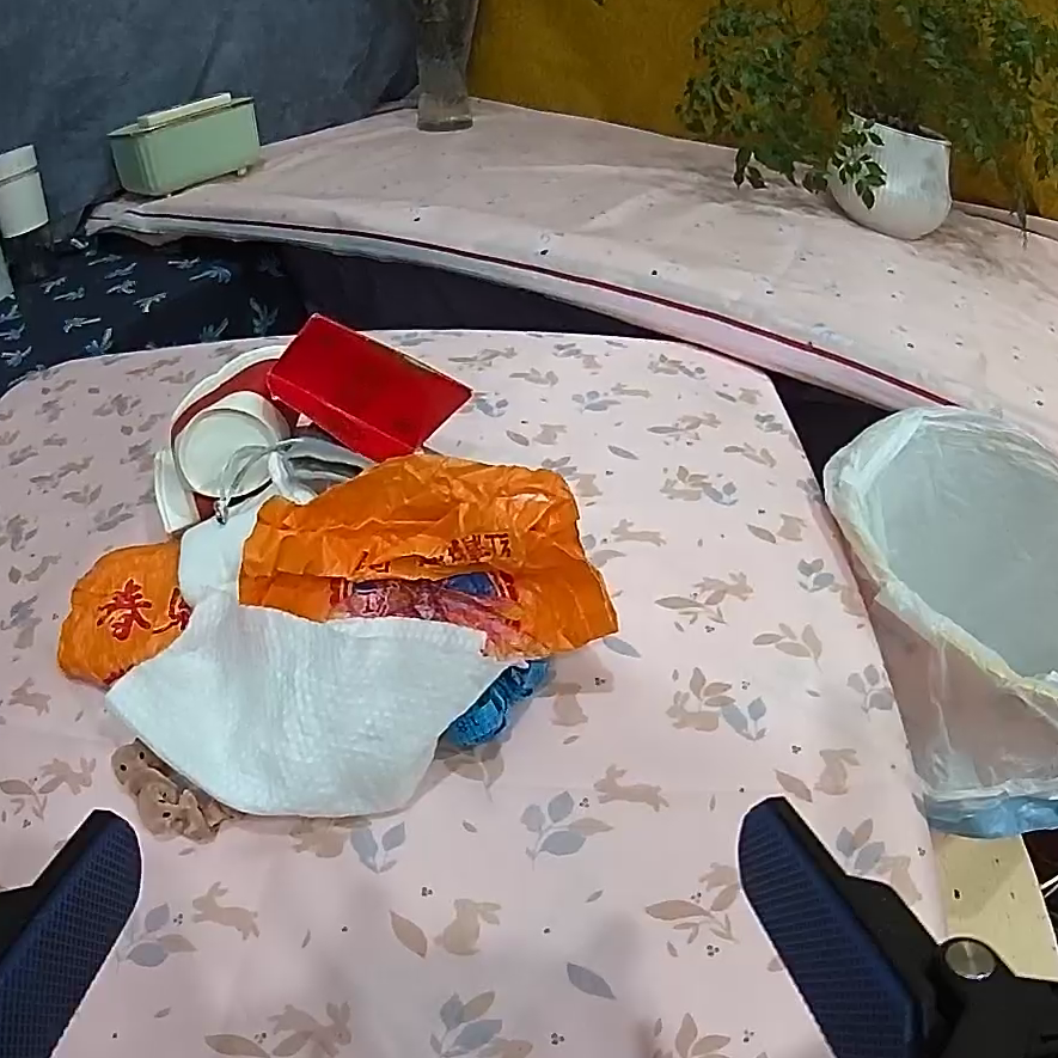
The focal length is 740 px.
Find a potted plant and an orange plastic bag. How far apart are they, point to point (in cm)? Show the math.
Potted plant: pixel (873, 56), depth ≈ 59.1 cm
Orange plastic bag: pixel (434, 537), depth ≈ 29.1 cm
Offset in the image plane ≈ 82.2 cm
Depth offset = 59.1 − 29.1 = 30.0 cm
Straight-line distance = √(offset in the image plane² + depth offset²) = √(82.2² + 30.0²) = 87.5 cm
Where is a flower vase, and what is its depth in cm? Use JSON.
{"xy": [441, 2], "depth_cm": 92.6}
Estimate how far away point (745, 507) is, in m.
0.39
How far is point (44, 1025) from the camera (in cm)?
7.1
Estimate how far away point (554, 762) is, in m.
0.29
